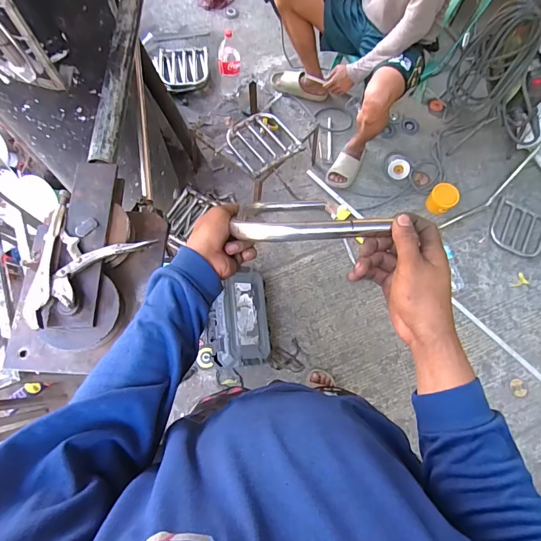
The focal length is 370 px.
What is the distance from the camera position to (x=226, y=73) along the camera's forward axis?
1.693 metres

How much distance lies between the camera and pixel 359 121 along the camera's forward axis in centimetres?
140.0

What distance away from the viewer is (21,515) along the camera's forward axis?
10.16 inches

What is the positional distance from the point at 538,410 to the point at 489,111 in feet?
4.122

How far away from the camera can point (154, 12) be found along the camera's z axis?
200.9 centimetres

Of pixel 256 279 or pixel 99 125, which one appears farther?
pixel 256 279

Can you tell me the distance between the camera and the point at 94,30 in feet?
2.599

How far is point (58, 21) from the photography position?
72.0 centimetres

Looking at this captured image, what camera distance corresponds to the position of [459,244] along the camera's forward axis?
5.468 feet

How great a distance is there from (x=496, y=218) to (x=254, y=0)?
173.7 cm

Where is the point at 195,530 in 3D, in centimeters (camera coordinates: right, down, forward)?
(-4.1, 14.2, 20.1)

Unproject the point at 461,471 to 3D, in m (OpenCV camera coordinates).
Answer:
(0.178, 0.187, 0.342)

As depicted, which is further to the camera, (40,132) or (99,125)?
(40,132)

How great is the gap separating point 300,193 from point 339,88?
0.471m

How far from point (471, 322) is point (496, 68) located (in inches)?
41.65

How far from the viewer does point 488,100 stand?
157.6cm

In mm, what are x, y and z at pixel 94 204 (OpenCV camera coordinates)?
(-292, -109, 609)

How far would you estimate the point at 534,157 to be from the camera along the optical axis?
5.732 feet

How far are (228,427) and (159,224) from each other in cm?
45.3

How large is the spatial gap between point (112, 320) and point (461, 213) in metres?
1.641

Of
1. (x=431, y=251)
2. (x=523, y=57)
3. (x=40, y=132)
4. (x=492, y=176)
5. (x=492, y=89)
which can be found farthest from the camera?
(x=492, y=176)

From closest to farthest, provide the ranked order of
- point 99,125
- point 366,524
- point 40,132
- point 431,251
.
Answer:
1. point 366,524
2. point 431,251
3. point 99,125
4. point 40,132

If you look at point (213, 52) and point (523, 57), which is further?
point (213, 52)
